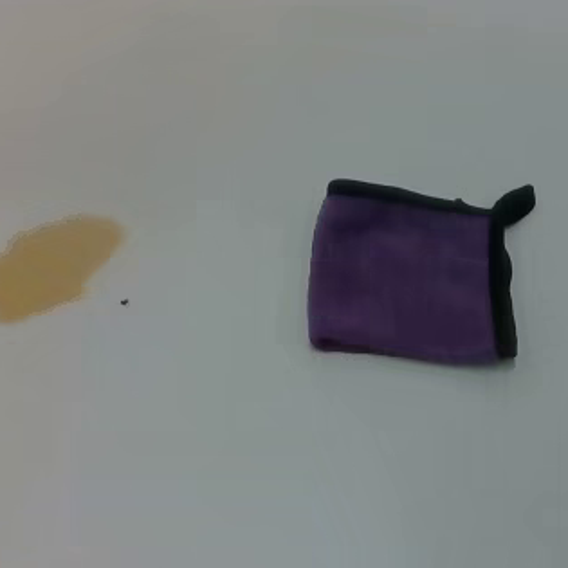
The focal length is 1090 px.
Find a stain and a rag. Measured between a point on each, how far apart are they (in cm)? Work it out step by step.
Stain: pixel (44, 265), depth ≈ 60.5 cm
Rag: pixel (412, 273), depth ≈ 60.8 cm
Gap across the image ≈ 20.1 cm
Depth gap = 60.8 − 60.5 = 0.3 cm
Straight-line distance = √(gap across the image² + depth gap²) = √(20.1² + 0.3²) = 20.1 cm
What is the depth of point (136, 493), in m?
0.532
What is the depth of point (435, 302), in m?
0.598
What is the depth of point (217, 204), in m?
0.640
